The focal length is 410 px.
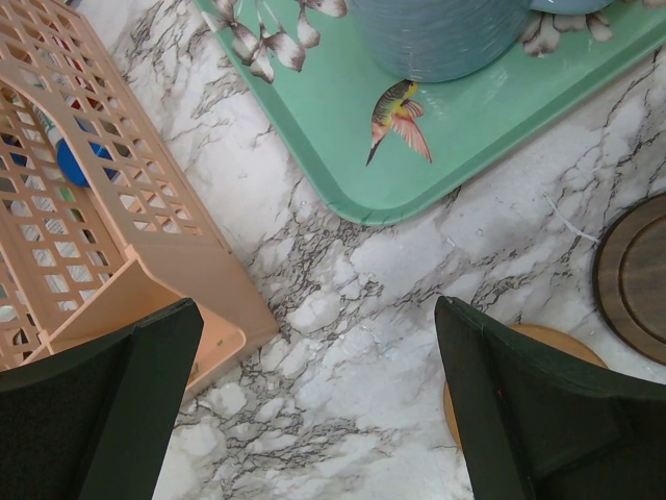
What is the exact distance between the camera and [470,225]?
0.236 metres

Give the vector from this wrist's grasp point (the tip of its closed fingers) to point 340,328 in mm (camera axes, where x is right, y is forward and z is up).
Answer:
(10, 113, -28)

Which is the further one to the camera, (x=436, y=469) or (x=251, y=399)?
(x=251, y=399)

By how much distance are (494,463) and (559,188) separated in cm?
17.1

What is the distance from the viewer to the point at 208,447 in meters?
0.296

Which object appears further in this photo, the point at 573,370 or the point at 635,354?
the point at 635,354

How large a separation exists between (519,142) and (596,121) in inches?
1.76

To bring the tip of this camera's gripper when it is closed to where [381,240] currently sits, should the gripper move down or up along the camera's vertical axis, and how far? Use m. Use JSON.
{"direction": "up", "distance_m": 0.028}

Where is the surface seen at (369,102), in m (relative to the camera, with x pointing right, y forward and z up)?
(0.021, 0.253, 0.095)

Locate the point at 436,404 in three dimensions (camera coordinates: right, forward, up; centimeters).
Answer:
(5.9, 24.1, -8.8)

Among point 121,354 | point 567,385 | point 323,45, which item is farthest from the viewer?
point 323,45

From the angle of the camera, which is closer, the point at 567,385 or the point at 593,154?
the point at 567,385

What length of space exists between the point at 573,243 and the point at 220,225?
226 millimetres

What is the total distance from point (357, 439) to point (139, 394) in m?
0.186

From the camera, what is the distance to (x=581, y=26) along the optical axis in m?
0.214

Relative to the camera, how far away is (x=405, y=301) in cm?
24.8

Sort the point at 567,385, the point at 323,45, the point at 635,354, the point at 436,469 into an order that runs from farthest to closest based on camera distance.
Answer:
the point at 323,45 > the point at 436,469 > the point at 635,354 > the point at 567,385

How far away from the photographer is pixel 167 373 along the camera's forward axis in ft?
0.392

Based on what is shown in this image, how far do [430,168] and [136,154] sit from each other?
7.62 inches

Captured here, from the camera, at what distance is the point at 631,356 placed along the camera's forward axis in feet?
0.682

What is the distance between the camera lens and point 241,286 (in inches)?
10.58

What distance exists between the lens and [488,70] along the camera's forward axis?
0.229 m

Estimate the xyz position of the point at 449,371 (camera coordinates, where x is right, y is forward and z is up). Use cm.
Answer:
(3.7, 13.5, -3.8)

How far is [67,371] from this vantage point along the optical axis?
80 mm

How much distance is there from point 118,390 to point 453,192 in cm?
20.1

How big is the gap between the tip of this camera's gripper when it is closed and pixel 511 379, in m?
0.076

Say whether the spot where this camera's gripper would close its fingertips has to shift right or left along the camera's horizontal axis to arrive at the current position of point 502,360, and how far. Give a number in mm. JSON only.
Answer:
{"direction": "right", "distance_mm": 45}
